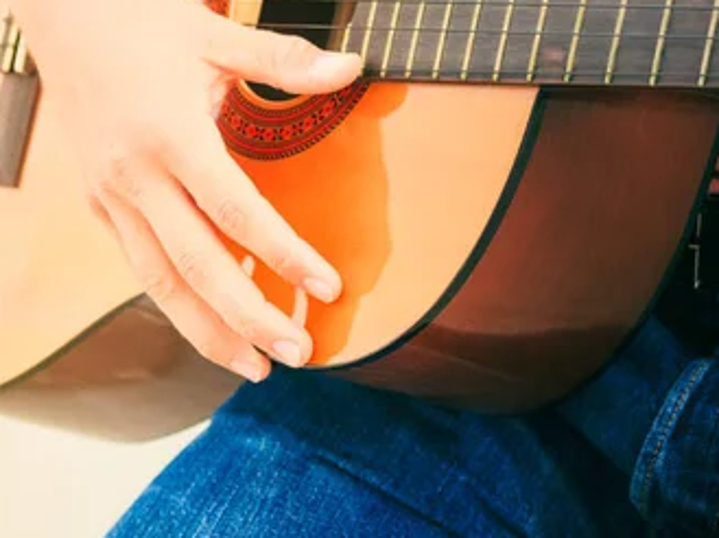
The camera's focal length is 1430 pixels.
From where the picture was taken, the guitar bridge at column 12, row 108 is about 0.642m away.
